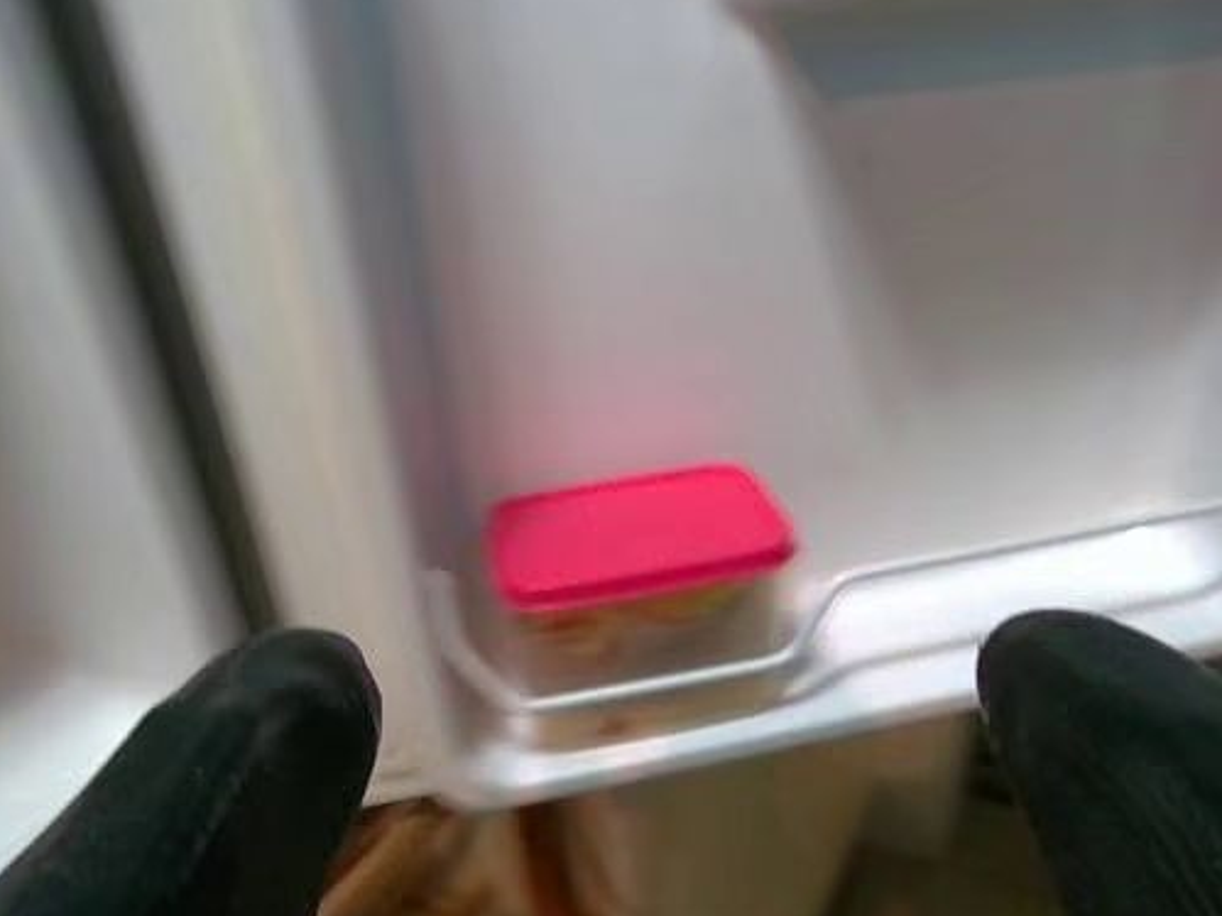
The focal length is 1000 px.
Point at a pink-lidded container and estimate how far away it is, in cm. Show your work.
Location: (637, 576)
Edges: (499, 601), (794, 549)
Apparent size = √((794 - 499)² + (601 - 549)²) = 300 px
Physical size ≈ 7.9 cm
Depth = focal length × physical size / apparent size = 1000 × 7.9 / 300 = 26.3 cm
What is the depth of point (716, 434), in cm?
30.4
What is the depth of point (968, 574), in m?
0.34
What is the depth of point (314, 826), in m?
0.08
